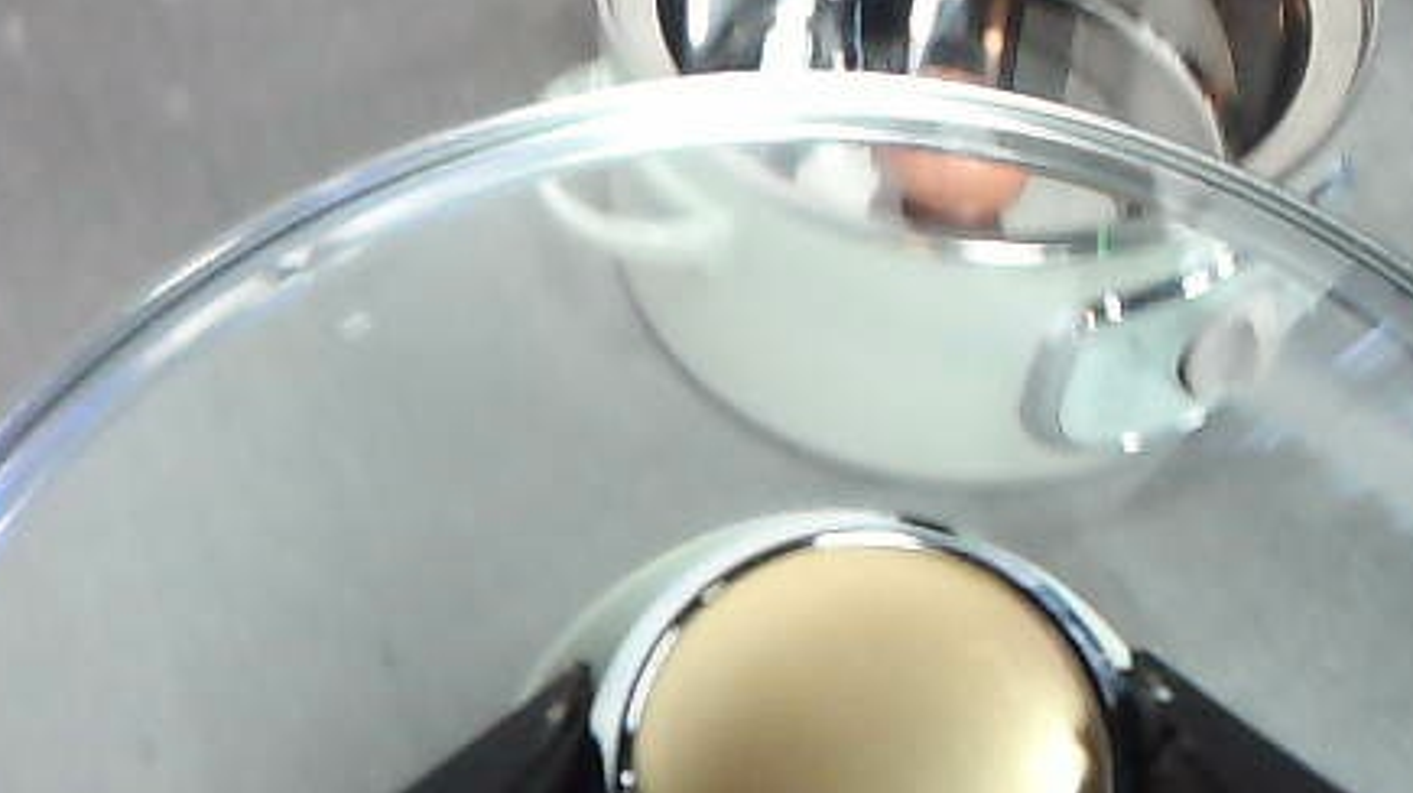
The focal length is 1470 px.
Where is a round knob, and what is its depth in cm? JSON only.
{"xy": [872, 755], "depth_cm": 10.7}
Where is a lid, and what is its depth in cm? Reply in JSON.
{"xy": [300, 528], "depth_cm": 48.6}
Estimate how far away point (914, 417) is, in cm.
46.2
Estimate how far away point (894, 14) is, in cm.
55.4
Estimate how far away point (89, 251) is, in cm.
54.9
